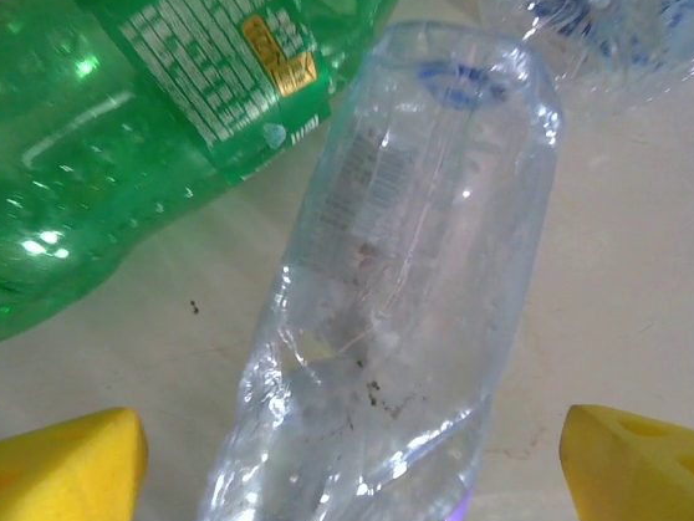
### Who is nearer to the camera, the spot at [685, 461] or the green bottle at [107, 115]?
the spot at [685, 461]

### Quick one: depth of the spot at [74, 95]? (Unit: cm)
8.9 centimetres

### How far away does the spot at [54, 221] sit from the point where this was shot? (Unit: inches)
3.9 inches

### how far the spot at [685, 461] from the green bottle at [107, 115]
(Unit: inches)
4.4 inches

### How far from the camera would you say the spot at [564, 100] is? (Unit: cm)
14.5 centimetres

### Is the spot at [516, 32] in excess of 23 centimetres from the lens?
no

